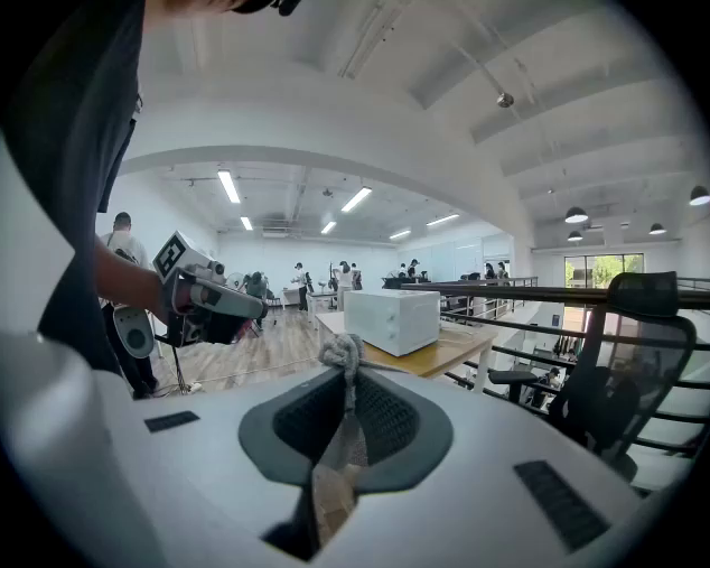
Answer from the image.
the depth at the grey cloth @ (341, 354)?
~0.4 feet
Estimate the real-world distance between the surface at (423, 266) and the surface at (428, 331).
~17.5 feet
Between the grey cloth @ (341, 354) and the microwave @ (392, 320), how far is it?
~1.9 feet
